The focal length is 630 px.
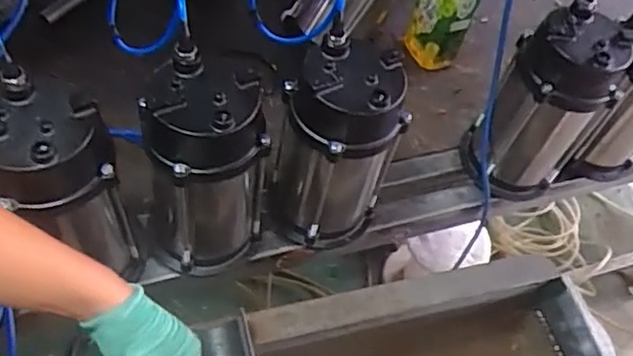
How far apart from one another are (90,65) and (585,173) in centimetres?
75.9

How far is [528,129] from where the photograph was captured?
799mm

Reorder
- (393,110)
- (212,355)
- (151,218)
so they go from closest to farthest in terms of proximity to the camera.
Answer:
1. (393,110)
2. (212,355)
3. (151,218)

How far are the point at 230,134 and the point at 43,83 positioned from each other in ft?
0.581

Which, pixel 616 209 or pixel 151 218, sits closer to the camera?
pixel 151 218

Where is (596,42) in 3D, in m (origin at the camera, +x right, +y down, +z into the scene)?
(0.323, -0.156, 0.730)

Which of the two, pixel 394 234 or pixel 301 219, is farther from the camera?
pixel 394 234

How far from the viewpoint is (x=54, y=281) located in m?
0.534

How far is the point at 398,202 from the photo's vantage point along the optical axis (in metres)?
0.875

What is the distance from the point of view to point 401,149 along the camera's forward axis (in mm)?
933

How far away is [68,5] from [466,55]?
0.634 metres

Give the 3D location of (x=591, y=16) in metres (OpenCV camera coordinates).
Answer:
(0.325, -0.191, 0.748)

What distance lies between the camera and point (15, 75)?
0.563m

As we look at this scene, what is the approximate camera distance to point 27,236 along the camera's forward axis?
1.728ft

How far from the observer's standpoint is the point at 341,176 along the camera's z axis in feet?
2.528

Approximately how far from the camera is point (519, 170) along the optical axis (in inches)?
33.55

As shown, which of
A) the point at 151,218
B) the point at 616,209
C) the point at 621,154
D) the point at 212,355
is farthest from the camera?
the point at 616,209

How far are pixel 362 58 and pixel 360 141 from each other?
0.322 feet

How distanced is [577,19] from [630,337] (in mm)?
1105

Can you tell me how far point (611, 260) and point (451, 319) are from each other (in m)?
0.846

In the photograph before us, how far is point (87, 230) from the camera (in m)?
0.683

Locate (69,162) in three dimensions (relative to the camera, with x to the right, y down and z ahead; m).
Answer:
(-0.224, -0.014, 0.578)
